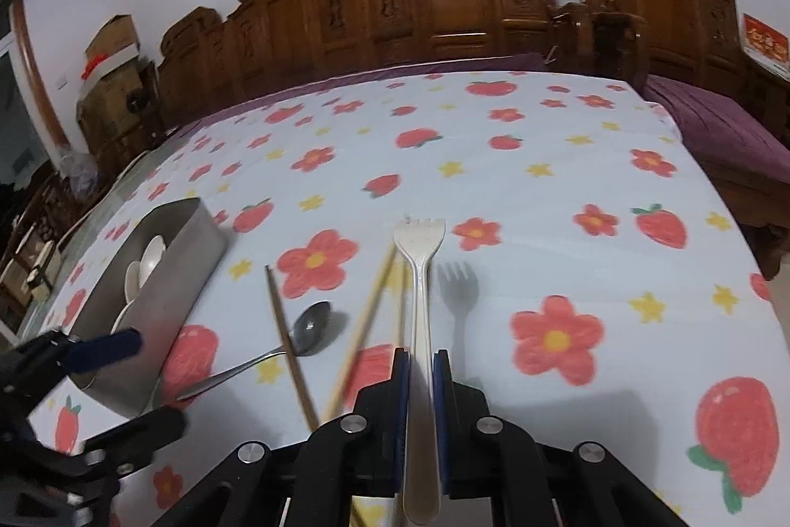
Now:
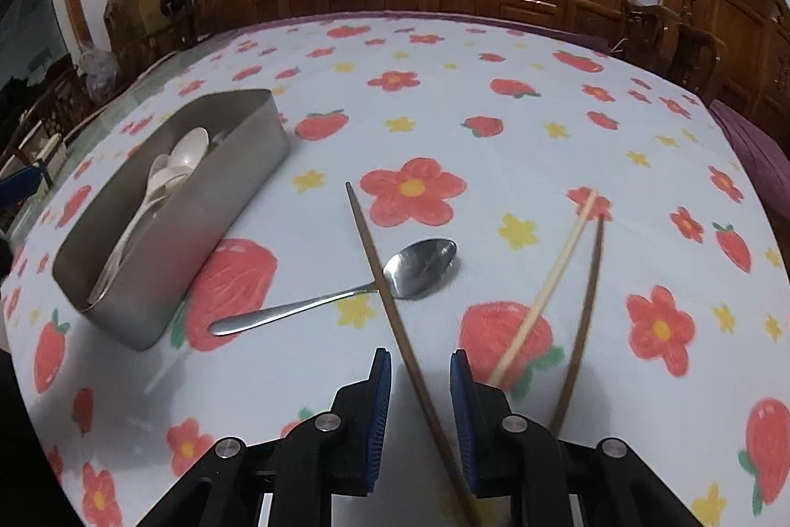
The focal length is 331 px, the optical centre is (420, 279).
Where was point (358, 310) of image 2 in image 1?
[271, 369]
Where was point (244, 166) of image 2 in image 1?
[188, 266]
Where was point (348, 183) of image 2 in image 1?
[267, 266]
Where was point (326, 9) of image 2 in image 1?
[277, 87]
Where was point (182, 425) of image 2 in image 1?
[162, 470]
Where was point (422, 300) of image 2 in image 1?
[315, 354]
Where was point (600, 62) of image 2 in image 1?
[515, 81]
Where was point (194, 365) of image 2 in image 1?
hidden
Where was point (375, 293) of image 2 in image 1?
[282, 354]
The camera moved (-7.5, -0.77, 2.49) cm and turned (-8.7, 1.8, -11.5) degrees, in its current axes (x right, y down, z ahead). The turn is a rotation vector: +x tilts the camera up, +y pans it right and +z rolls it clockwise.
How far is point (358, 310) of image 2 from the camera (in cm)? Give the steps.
Same point in image 1: (271, 369)
Lens distortion: too large to triangulate
Estimated depth ≈ 16.5 cm
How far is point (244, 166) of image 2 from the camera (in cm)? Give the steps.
Same point in image 1: (188, 266)
Lens distortion: too large to triangulate
Estimated depth ≈ 19.3 cm
